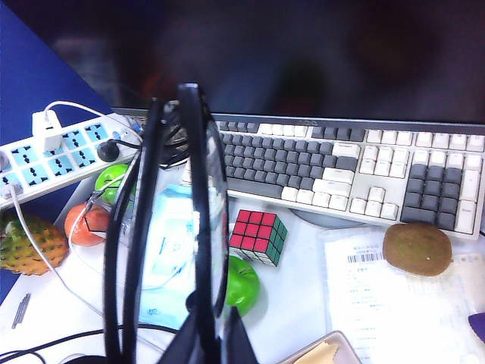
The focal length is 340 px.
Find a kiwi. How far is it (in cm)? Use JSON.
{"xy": [417, 249], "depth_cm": 37.9}
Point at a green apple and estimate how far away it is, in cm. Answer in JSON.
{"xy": [242, 284], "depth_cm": 42.8}
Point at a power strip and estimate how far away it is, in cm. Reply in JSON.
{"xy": [61, 152], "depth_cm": 63.0}
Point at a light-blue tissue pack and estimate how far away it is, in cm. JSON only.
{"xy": [170, 251], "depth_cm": 52.2}
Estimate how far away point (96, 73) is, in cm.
43.8
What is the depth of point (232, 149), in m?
0.574
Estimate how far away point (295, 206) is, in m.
0.497
